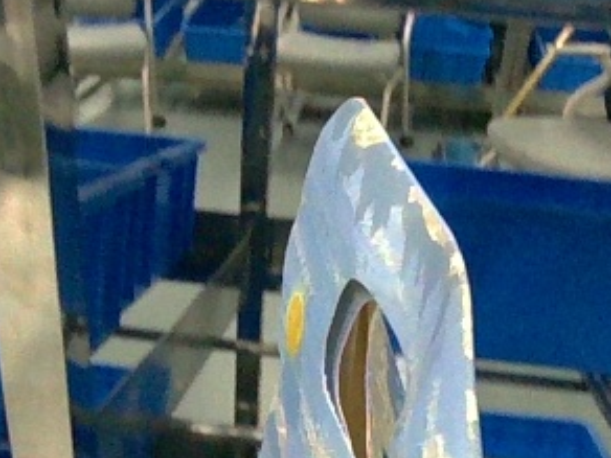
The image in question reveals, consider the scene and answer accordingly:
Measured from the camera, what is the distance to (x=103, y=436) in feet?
1.649

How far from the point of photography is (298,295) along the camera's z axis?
150mm

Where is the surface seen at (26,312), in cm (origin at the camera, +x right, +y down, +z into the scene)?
(-14.1, 4.3, 42.3)

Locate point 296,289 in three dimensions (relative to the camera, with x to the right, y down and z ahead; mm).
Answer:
(-2, 11, 151)

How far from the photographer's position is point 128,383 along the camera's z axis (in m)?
0.608

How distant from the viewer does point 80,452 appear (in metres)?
0.465

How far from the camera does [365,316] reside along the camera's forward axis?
4.73 inches

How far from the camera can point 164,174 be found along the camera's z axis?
3.153 feet

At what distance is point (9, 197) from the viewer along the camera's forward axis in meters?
0.402

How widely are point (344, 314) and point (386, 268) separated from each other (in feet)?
0.062

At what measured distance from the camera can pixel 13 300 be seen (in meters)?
0.422

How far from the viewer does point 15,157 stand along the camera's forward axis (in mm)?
393

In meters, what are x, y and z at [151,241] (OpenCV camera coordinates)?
(-0.171, 0.015, 0.942)
